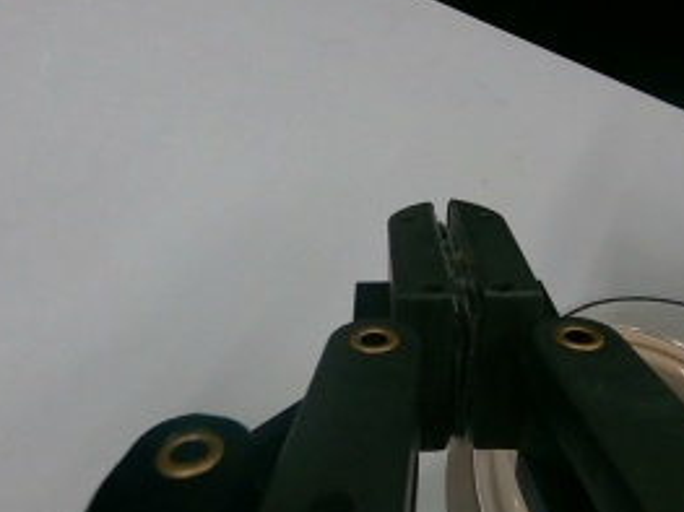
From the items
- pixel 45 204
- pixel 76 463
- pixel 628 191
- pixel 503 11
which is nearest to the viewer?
pixel 76 463

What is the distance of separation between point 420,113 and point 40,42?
0.714 ft

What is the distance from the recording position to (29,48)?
12.69 inches

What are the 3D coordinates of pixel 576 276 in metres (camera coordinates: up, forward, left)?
(-0.011, 0.278, -0.120)

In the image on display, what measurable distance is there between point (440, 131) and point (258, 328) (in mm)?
185

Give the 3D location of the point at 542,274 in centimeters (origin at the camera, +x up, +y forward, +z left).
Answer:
(-0.9, 27.5, -10.1)

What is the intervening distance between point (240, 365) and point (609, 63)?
0.483m

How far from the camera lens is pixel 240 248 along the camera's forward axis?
0.252m

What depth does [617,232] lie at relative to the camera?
1.015 ft

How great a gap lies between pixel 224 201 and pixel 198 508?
224mm

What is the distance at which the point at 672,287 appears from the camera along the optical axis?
285 millimetres

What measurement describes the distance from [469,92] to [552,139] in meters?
0.066

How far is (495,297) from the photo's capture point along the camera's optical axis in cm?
8.1

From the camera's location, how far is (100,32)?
0.347 metres

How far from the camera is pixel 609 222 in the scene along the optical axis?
1.032ft

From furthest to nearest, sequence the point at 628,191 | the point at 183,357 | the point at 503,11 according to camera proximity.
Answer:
the point at 503,11 → the point at 628,191 → the point at 183,357

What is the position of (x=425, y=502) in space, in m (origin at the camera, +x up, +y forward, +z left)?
(-0.083, 0.188, -0.028)

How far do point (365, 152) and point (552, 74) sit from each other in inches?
8.30

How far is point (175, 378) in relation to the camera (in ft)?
0.675

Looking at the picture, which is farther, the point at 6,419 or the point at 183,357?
the point at 183,357

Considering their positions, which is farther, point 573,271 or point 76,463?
point 573,271

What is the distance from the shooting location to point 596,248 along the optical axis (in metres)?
0.297

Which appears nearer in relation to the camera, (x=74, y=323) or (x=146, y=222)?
(x=74, y=323)
